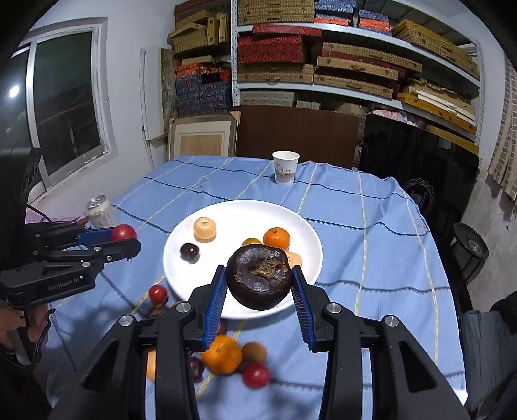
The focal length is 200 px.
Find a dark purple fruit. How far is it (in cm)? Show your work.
Position in the image: (258, 278)
Edge pixels: (227, 285), (290, 269)
Span in pixels = sqrt((290 - 227)^2 + (285 - 269)^2) = 65 px
Physical span ≈ 3.9 cm
Distance from the camera = focal length * physical span / span in pixels = 200 * 3.9 / 65 = 12.0 cm
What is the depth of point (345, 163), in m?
1.217
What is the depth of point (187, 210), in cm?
45.2
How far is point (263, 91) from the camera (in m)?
1.201
